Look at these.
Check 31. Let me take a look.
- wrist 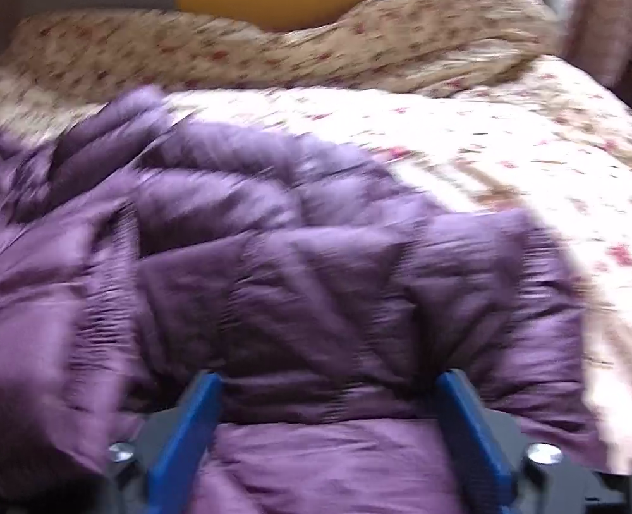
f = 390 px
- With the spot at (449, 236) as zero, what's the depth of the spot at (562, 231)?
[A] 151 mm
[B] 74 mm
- [B] 74 mm
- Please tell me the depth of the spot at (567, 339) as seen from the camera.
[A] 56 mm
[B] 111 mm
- [B] 111 mm
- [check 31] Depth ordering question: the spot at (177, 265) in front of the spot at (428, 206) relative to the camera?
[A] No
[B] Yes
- [B] Yes
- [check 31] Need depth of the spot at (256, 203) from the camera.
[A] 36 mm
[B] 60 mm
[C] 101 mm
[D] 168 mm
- [D] 168 mm
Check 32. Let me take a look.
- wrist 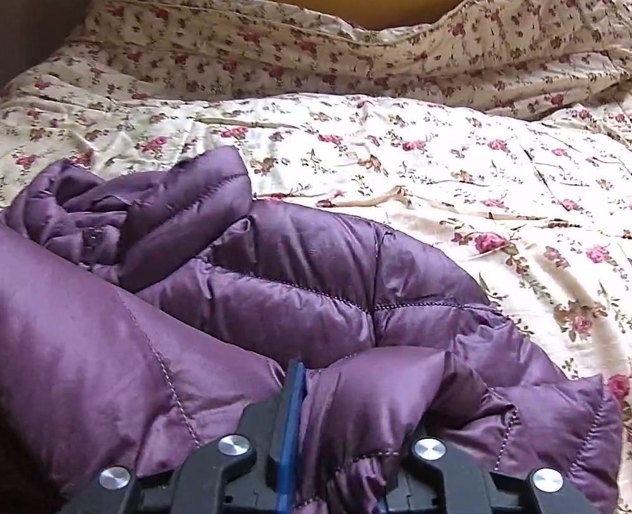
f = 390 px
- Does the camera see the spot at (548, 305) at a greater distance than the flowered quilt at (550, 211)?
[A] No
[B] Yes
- [A] No
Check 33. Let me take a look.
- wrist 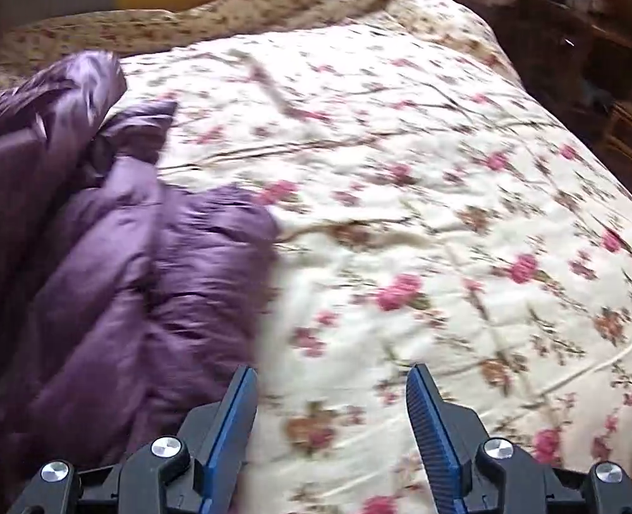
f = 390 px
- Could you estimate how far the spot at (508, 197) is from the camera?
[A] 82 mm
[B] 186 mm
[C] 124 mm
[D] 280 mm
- [D] 280 mm
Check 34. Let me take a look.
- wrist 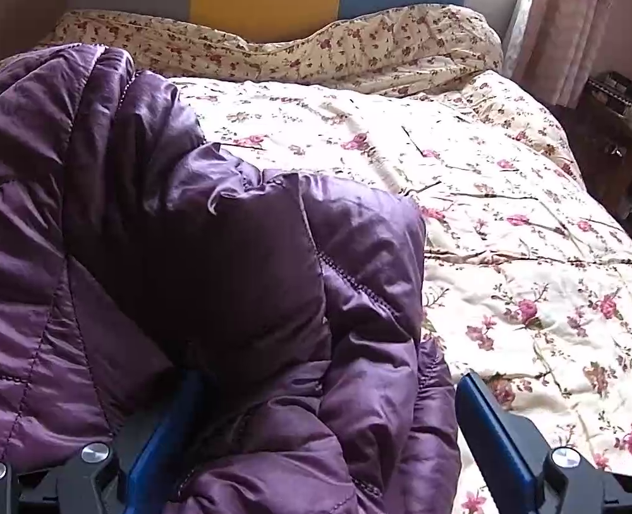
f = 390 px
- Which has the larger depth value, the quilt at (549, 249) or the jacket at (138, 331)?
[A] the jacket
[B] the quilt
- [B] the quilt
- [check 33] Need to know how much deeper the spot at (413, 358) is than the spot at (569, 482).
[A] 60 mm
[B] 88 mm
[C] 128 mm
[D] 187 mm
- [C] 128 mm
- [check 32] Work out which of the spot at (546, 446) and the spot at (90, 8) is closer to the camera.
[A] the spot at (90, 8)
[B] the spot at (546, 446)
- [B] the spot at (546, 446)
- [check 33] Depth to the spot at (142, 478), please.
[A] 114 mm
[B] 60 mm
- [B] 60 mm
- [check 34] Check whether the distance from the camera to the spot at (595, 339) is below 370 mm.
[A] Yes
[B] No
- [A] Yes
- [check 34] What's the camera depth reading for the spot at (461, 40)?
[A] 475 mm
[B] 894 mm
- [B] 894 mm
